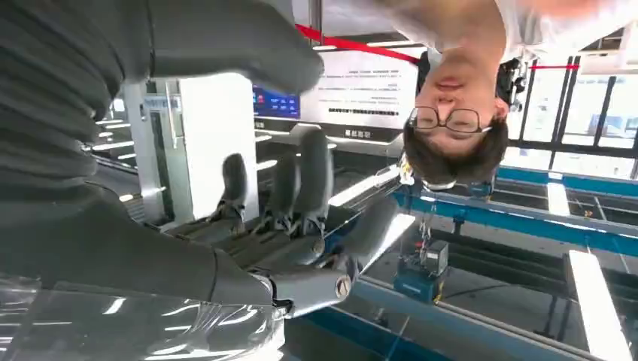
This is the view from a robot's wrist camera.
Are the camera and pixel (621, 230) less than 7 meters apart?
yes
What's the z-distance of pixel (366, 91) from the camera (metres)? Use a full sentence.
Pixel (366, 91) appears at a camera distance of 7.09 meters.
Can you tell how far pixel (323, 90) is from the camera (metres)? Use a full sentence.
The depth of pixel (323, 90) is 7.41 meters.
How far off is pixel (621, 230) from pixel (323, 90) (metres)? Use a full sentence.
The distance from pixel (323, 90) to pixel (621, 230) is 5.69 meters.
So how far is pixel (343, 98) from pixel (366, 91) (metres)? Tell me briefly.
Straight-line distance, pixel (343, 98) to pixel (366, 91): 0.53 meters.
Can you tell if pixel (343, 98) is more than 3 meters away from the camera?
yes
